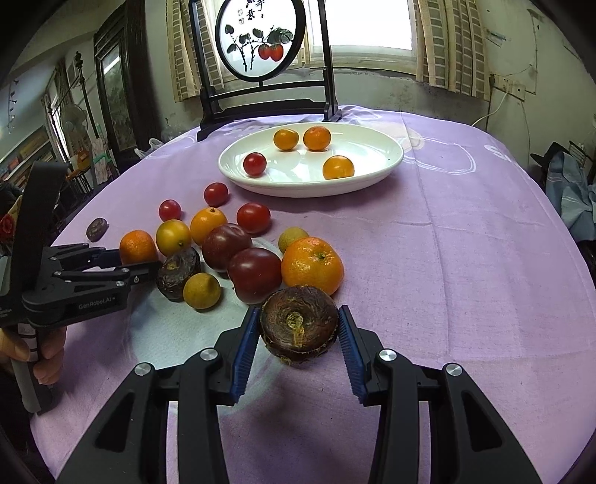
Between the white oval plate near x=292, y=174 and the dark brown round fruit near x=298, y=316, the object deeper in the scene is the white oval plate.
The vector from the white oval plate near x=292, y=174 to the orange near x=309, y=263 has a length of 18.0 centimetres.
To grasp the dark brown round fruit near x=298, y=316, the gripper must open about 3.8 centimetres.
